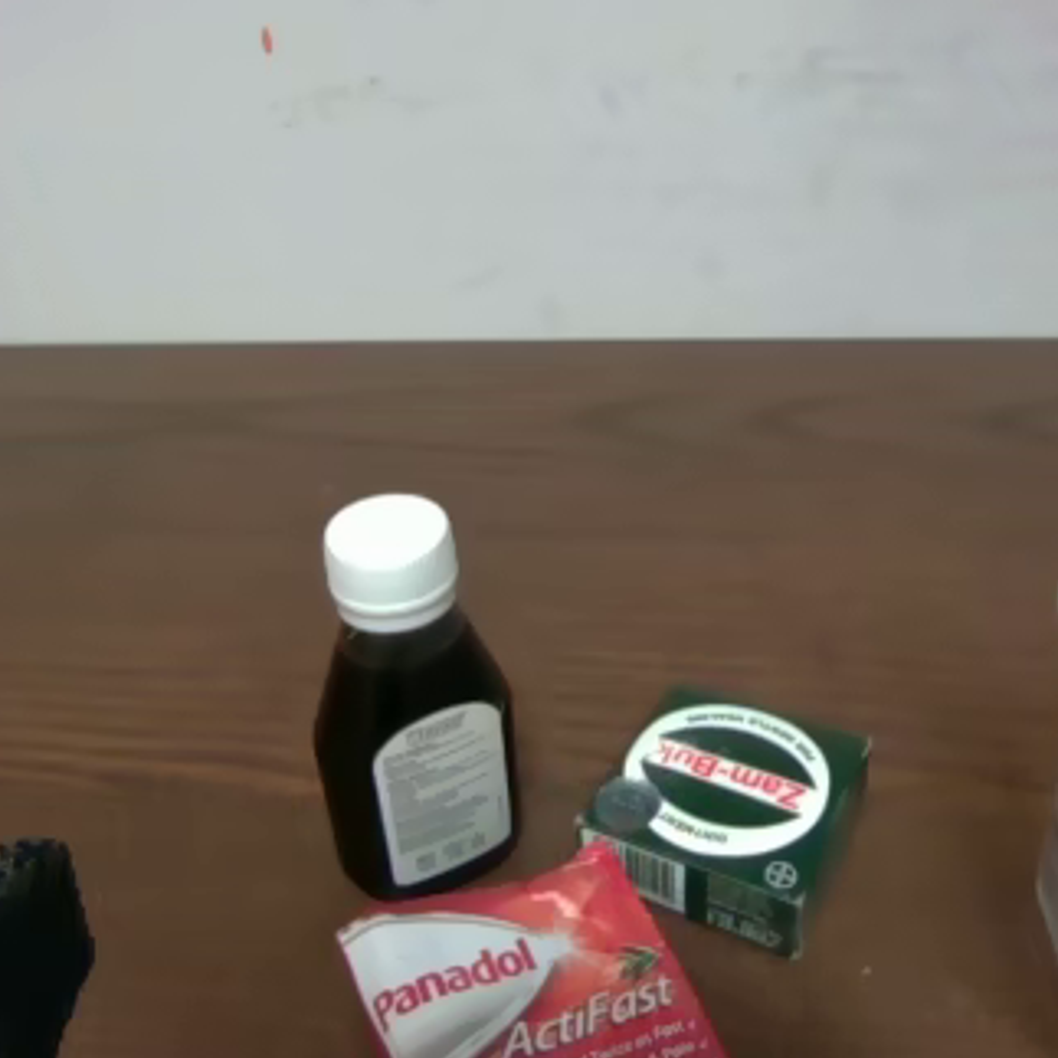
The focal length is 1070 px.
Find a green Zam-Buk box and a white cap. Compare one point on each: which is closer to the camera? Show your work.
Green Zam-Buk box: at (725, 810), depth ≈ 28.2 cm
White cap: at (391, 558), depth ≈ 24.3 cm
Compare the depths: 24.3 < 28.2
Closer: white cap
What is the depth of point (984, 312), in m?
0.588
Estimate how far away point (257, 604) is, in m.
0.412
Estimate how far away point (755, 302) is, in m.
0.595
